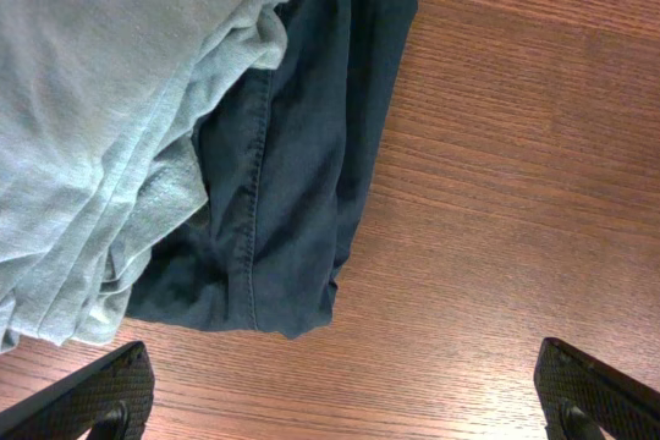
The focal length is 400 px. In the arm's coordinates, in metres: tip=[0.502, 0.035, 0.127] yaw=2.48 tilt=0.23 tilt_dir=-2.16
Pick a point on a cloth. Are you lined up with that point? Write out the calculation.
Cloth: pixel (89, 83)
Where the gripper would land: (349, 237)
Error right in the picture: about -0.079 m
Error up in the picture: about 0.068 m
Picture right, in the arm's axes = (cos(yaw), sin(yaw)) = (cos(2.48), sin(2.48)) = (-0.789, 0.614)
Picture up, in the arm's axes = (-sin(yaw), cos(yaw)) = (-0.614, -0.789)
Move = error right * picture right + error up * picture up = -0.079 * (-0.789, 0.614) + 0.068 * (-0.614, -0.789) = (0.021, -0.102) m
Goal = tip + move = (0.502, 0.035) + (0.021, -0.102) = (0.523, -0.067) m
Distance to move = sqrt(0.021^2 + (-0.102)^2) = 0.104 m
Lined up (within 0.02 m)? 0.104 >= 0.02, so no
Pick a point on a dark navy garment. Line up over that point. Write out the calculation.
Dark navy garment: pixel (241, 270)
Where the gripper would land: (349, 237)
Error right in the picture: about -0.050 m
Error up in the picture: about -0.009 m
Picture right, in the arm's axes = (cos(yaw), sin(yaw)) = (cos(2.48), sin(2.48)) = (-0.789, 0.614)
Picture up, in the arm's axes = (-sin(yaw), cos(yaw)) = (-0.614, -0.789)
Move = error right * picture right + error up * picture up = -0.050 * (-0.789, 0.614) + (-0.009) * (-0.614, -0.789) = (0.045, -0.024) m
Goal = tip + move = (0.502, 0.035) + (0.045, -0.024) = (0.547, 0.011) m
Distance to move = sqrt(0.045^2 + (-0.024)^2) = 0.051 m
Already lined up (within 0.02 m)? 0.051 >= 0.02, so no
